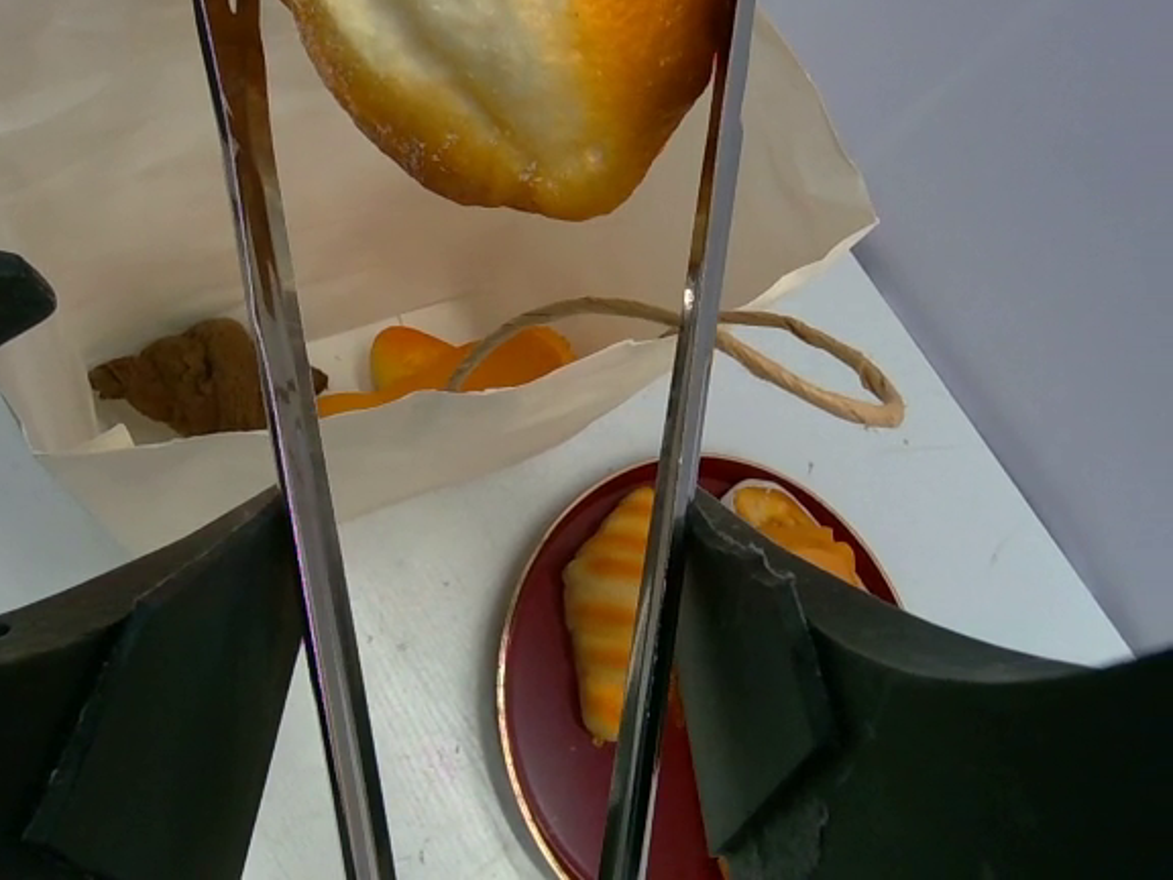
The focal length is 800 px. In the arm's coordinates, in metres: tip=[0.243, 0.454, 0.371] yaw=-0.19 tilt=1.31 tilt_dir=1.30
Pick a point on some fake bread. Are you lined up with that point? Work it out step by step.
Fake bread: at (518, 49)
Spot straight below the gripper: (332, 662)
Offset right in the image: about -0.012 m, ignoring height (the point only appears right of the landing spot because of the viewpoint)
Offset up in the image: about 0.052 m
Image right, in the arm's axes = (cos(yaw), sin(yaw)) = (cos(-0.19), sin(-0.19)) = (0.982, -0.189)
Image up, in the arm's axes = (-sin(yaw), cos(yaw)) = (0.189, 0.982)
Move = offset right * image right + offset up * image up = -0.012 * (0.982, -0.189) + 0.052 * (0.189, 0.982) = (-0.002, 0.053) m
Goal = tip + move = (0.243, 0.454) + (-0.002, 0.053) = (0.241, 0.507) m
Distance to move = sqrt((-0.002)^2 + 0.053^2) = 0.053 m
Lined up (within 0.02 m)? 0.053 >= 0.02, so no
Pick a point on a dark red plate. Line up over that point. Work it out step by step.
Dark red plate: at (559, 773)
Spot straight below the gripper: (332, 662)
Offset right in the image: about 0.135 m
Offset up in the image: about -0.057 m
Image right, in the arm's axes = (cos(yaw), sin(yaw)) = (cos(-0.19), sin(-0.19)) = (0.982, -0.189)
Image up, in the arm's axes = (-sin(yaw), cos(yaw)) = (0.189, 0.982)
Move = offset right * image right + offset up * image up = 0.135 * (0.982, -0.189) + (-0.057) * (0.189, 0.982) = (0.122, -0.081) m
Goal = tip + move = (0.243, 0.454) + (0.122, -0.081) = (0.365, 0.373) m
Distance to move = sqrt(0.122^2 + (-0.081)^2) = 0.146 m
Lined up to begin with (within 0.02 m)? 0.146 >= 0.02, so no
